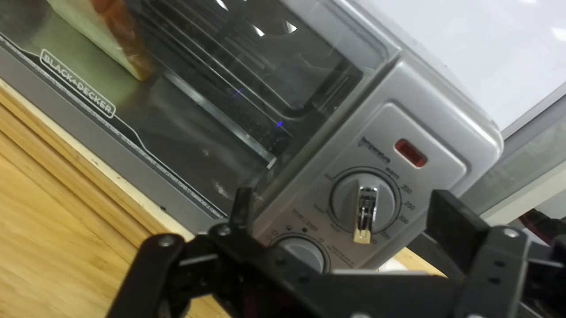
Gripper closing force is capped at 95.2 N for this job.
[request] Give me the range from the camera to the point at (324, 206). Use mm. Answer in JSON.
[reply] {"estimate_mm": 198}
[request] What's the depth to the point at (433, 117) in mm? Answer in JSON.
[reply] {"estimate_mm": 177}
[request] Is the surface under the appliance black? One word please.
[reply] No
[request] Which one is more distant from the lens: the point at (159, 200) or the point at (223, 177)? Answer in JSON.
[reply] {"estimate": "point at (223, 177)"}
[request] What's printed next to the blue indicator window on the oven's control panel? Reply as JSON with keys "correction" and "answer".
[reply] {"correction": "the indicator window is red, not blue", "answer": "a temperature label and dial markings are printed near it"}
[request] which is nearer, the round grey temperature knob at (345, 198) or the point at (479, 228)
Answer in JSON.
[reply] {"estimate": "point at (479, 228)"}
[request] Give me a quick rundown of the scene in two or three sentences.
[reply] A silver Black+Decker toaster oven sits on a light wood surface, seen at a tilt, with its glass door and control panel in view. The panel has round grey knobs and a small red indicator window. Black gripper parts show along the bottom edge of the frame.
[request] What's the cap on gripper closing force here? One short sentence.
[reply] The gripper closing force is capped at 95.2 N.
